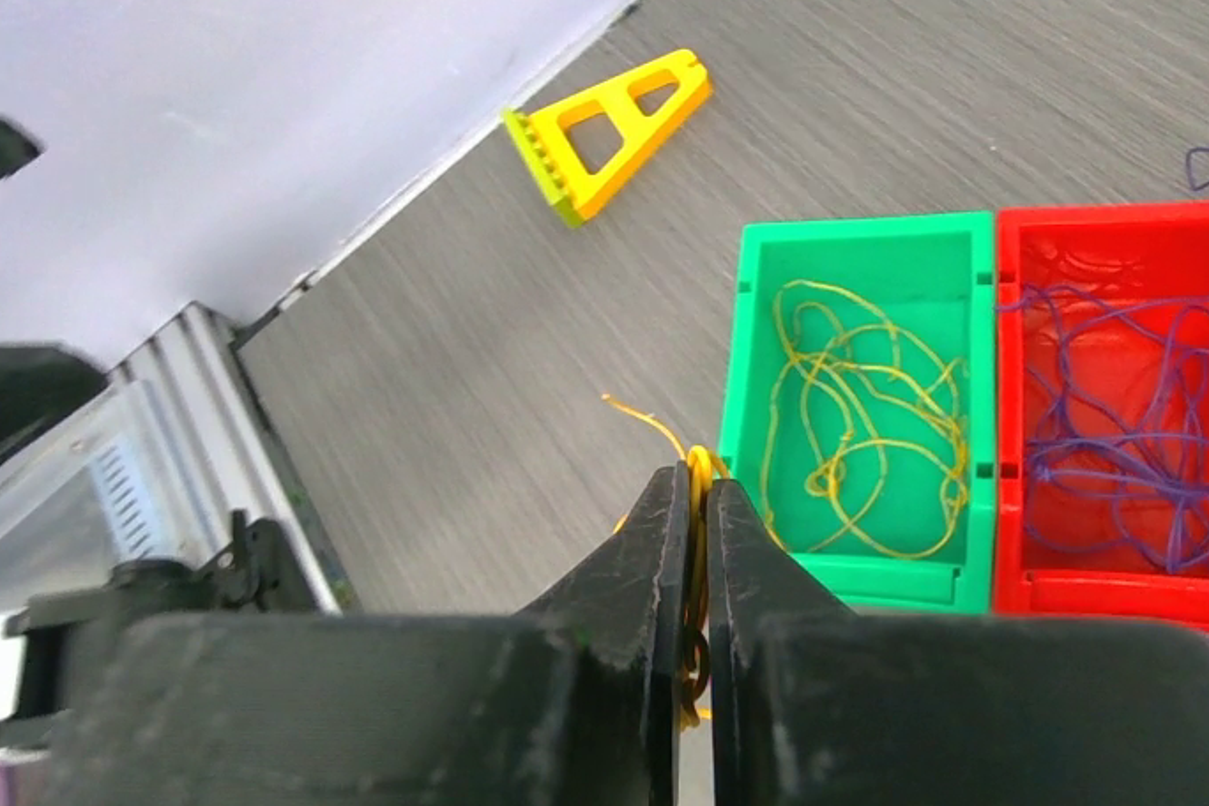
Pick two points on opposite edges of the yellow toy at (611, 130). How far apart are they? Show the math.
Physical size ≈ 13.3 cm
Edges: (533, 173), (708, 77)
Size in the image = √((708 − 533)² + (173 − 77)²) = 200 px
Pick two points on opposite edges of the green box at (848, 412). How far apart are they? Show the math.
Physical size ≈ 11.9 cm
Edges: (723, 412), (994, 412)
Size in the image = 994 − 723 = 271 px
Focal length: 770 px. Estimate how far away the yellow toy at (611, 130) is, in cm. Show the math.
Depth = focal length × physical size / size in the image = 770 × 13.3 / 200 = 51.2 cm
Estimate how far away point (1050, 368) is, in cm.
39.6
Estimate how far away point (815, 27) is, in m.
0.51
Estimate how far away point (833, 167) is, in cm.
47.5
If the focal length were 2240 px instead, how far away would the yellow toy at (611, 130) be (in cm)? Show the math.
Depth = focal length × physical size / size in the image = 2240 × 13.3 / 200 = 149.0 cm
